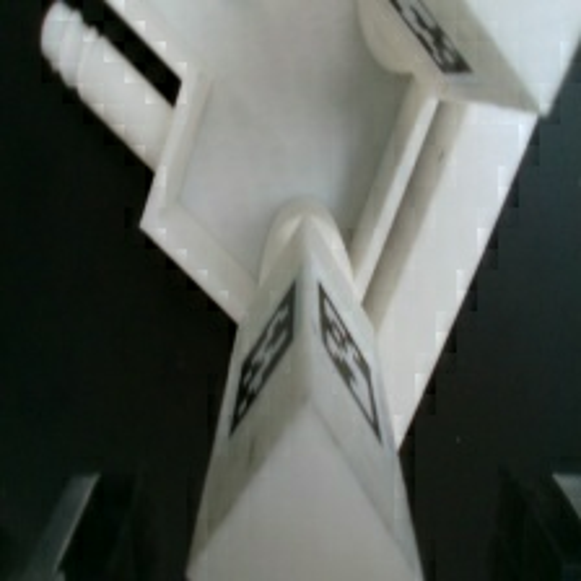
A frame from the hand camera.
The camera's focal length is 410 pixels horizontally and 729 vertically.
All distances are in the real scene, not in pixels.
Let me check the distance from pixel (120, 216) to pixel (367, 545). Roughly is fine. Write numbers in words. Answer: thirteen centimetres
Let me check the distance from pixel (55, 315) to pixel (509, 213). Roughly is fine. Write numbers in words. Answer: eighteen centimetres
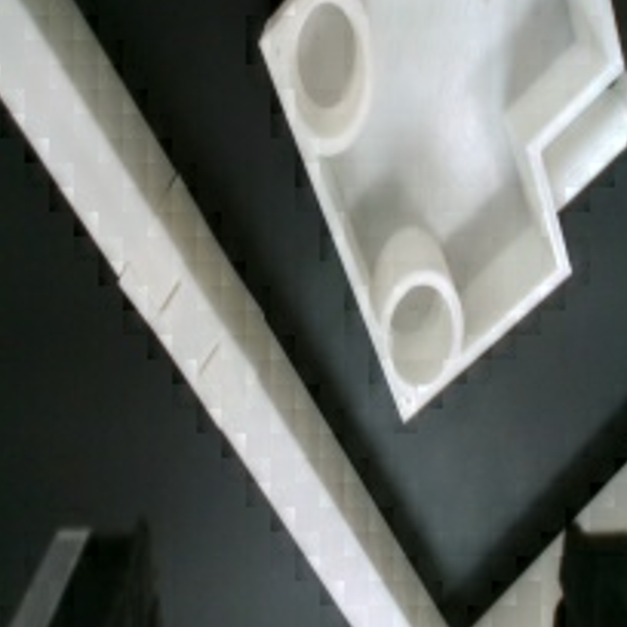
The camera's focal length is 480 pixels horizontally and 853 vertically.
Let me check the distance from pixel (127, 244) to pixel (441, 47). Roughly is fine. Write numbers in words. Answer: thirteen centimetres
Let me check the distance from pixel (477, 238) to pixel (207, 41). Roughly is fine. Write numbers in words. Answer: twelve centimetres
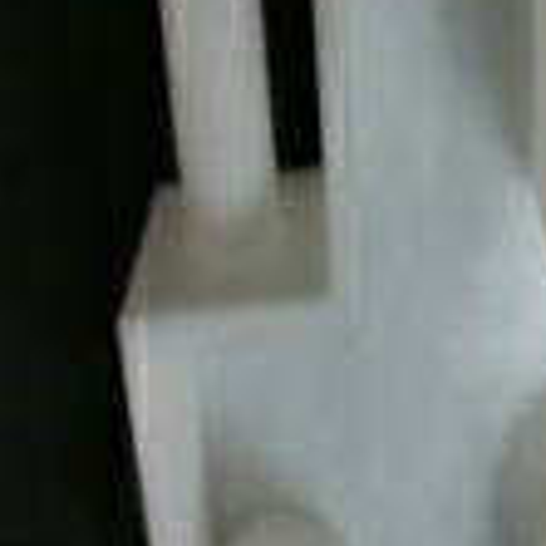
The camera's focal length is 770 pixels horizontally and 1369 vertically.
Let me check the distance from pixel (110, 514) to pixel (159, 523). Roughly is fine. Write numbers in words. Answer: four centimetres
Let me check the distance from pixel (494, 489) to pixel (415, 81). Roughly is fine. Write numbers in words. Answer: five centimetres
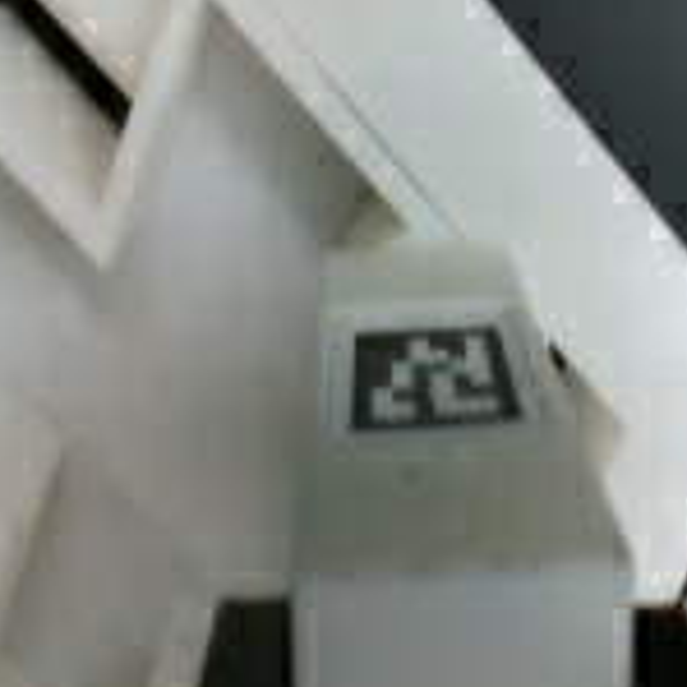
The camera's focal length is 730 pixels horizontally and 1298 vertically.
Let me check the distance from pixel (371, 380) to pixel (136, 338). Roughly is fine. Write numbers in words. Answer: eight centimetres
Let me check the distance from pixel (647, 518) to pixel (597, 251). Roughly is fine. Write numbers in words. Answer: three centimetres
